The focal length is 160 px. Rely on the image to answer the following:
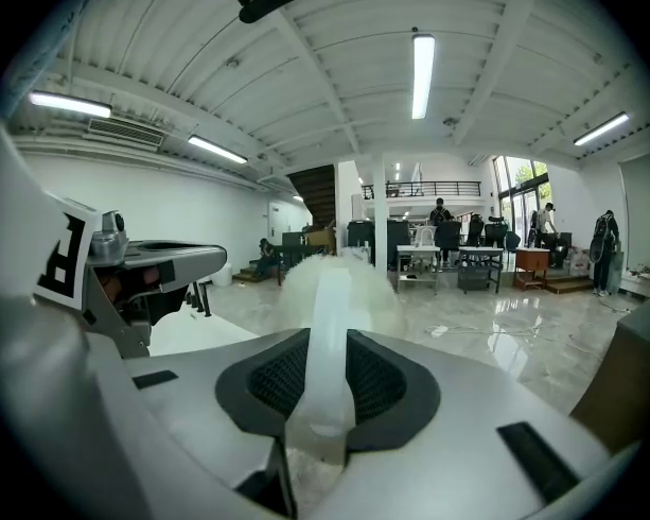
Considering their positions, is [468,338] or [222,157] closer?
[468,338]

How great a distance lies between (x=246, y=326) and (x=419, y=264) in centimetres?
313.0

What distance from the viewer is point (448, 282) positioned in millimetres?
2575

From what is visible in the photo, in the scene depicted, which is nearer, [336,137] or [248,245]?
[336,137]

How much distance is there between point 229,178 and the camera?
10.788 feet

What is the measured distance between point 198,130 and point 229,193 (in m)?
2.035

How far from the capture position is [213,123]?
5.291 ft

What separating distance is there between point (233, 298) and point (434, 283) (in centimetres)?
374.5

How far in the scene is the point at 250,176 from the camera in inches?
156.53

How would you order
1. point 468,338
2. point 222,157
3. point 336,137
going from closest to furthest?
point 468,338 < point 336,137 < point 222,157

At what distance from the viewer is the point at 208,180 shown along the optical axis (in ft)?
10.233

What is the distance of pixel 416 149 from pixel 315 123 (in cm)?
189.1

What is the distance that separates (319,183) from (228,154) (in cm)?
237.7

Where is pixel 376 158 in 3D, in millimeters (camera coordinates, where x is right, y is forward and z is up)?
(988, 2636, 1927)

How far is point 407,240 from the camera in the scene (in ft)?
9.670

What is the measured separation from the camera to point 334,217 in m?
5.035

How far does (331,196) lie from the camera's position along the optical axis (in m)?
4.362

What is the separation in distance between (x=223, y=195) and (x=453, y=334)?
16.778 ft

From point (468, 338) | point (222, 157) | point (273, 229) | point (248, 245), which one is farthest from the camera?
point (273, 229)

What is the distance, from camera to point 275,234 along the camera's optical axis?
212.77 inches

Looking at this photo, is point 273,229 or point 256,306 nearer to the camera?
point 256,306

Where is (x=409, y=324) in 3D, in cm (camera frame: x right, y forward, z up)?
(94.1, 160.7, -72.8)

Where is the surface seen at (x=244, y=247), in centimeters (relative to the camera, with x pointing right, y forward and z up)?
(-233.8, 437.3, 33.6)
